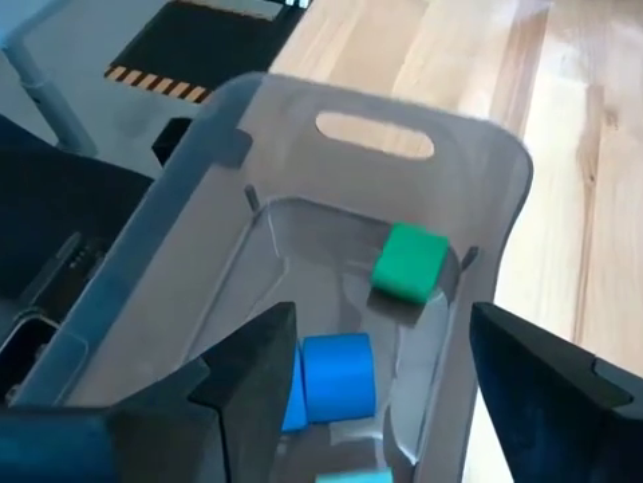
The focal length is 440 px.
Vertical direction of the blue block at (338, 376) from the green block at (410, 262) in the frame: down
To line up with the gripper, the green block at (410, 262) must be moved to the left in this image.
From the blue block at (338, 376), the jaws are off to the right as seen in the photo.
